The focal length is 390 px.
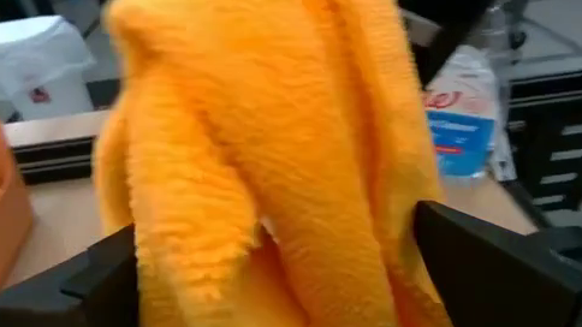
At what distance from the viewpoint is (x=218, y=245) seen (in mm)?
69

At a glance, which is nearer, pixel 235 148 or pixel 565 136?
pixel 235 148

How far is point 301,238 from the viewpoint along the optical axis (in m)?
0.082

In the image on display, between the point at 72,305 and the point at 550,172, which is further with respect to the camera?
the point at 550,172

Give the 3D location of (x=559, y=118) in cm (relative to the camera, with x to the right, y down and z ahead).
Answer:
(35.1, -5.9, 52.8)

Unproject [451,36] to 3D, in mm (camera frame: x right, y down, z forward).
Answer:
(58, -46, 145)

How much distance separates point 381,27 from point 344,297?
0.061 meters

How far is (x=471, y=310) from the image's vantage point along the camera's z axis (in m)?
0.086

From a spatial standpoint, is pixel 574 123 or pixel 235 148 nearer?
pixel 235 148

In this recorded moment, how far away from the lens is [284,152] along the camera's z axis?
0.251 ft

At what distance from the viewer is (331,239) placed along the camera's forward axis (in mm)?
83

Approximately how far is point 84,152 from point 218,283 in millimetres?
524

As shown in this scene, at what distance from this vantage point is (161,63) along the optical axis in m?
0.070

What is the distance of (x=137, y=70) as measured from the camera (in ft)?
0.237

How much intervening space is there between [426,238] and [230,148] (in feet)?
0.195

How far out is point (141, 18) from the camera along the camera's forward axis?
0.223 feet

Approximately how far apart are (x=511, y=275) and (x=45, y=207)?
1.683 ft

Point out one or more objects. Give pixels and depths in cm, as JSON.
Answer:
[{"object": "cloth", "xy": [275, 154], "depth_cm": 7.6}]
